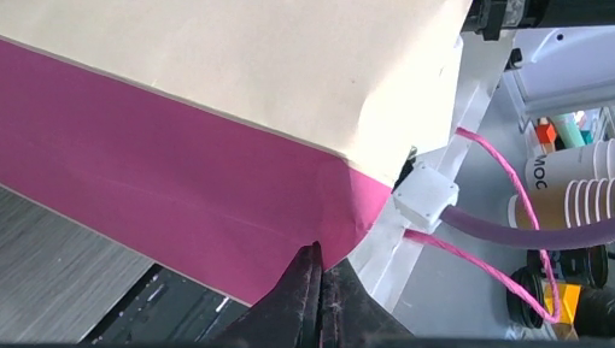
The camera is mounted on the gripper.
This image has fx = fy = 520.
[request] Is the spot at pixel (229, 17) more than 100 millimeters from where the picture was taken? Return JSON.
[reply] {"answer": true}
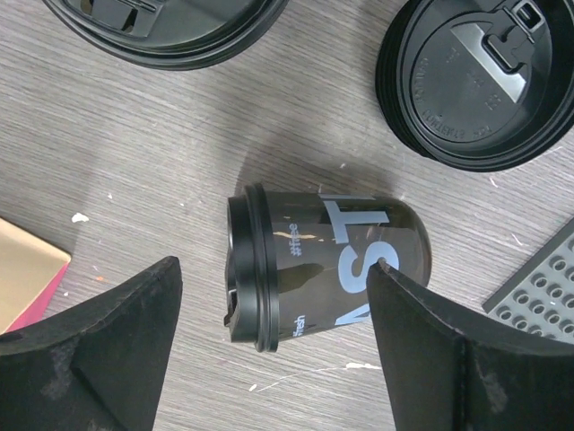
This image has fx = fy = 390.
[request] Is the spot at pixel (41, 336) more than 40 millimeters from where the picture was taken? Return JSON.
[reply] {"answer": true}
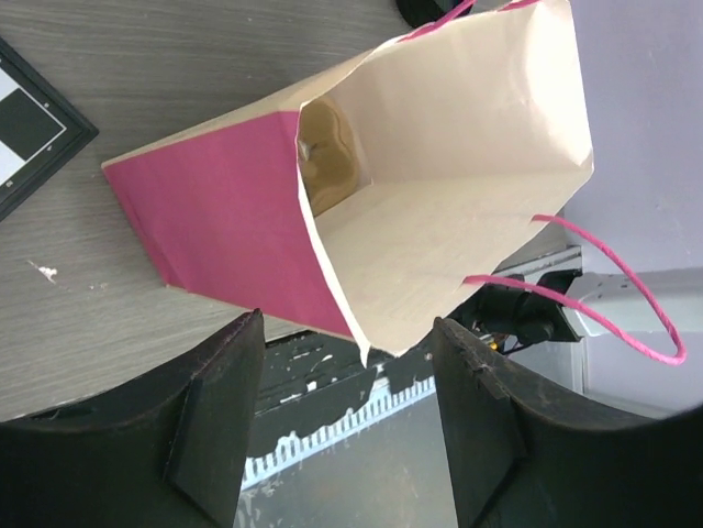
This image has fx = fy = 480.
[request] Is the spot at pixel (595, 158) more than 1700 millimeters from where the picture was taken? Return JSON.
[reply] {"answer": false}
